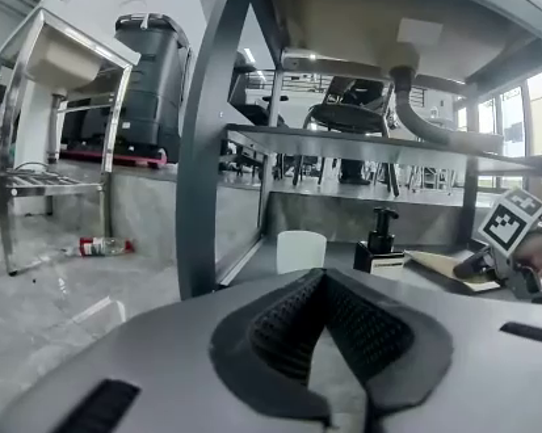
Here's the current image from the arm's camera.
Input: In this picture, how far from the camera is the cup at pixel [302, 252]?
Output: 12.1 in
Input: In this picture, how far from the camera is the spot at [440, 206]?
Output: 18.9 in
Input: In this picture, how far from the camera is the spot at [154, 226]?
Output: 28.1 in
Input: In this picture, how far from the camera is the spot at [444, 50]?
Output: 8.2 in
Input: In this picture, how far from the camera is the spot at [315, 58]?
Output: 17.8 in
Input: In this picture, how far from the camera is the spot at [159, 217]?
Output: 27.5 in
